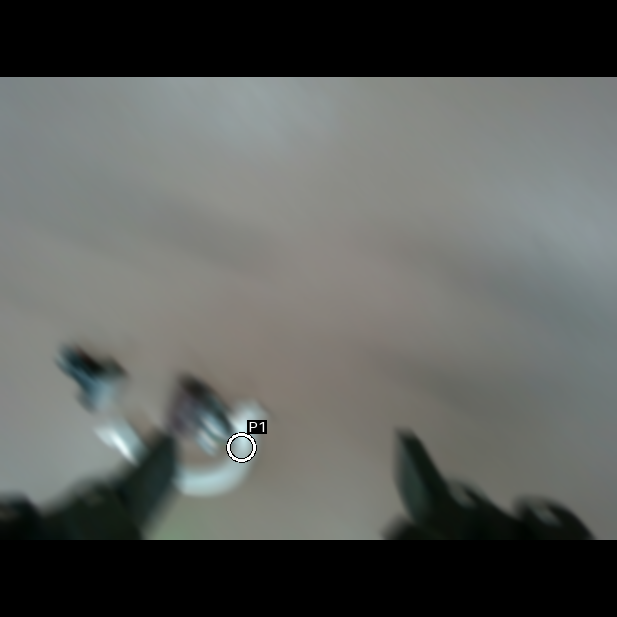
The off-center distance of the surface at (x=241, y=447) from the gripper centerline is 6.5 cm left.
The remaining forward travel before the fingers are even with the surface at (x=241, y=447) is 22.8 cm.
